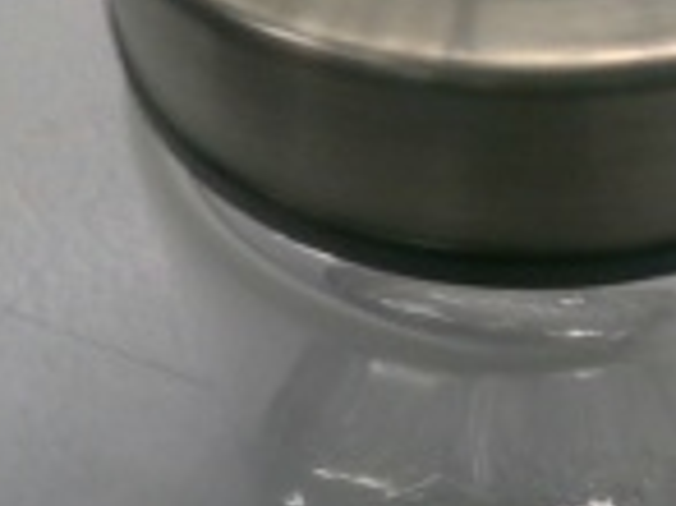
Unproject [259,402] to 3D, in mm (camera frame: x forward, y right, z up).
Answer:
(168, -13, -25)

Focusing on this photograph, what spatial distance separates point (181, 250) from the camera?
0.189m

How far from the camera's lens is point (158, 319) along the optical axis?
18.0 cm

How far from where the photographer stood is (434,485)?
155 mm

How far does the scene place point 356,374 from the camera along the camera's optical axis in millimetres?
169

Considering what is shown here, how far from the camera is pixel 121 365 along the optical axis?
175 millimetres

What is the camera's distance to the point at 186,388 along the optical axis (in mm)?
171

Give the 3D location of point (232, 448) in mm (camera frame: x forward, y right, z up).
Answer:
(163, -17, -32)

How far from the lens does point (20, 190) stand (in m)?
0.203

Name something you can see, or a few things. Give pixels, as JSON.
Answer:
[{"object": "jar", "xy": [508, 439]}]

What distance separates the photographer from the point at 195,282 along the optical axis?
0.185m

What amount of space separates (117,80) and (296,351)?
0.084 meters
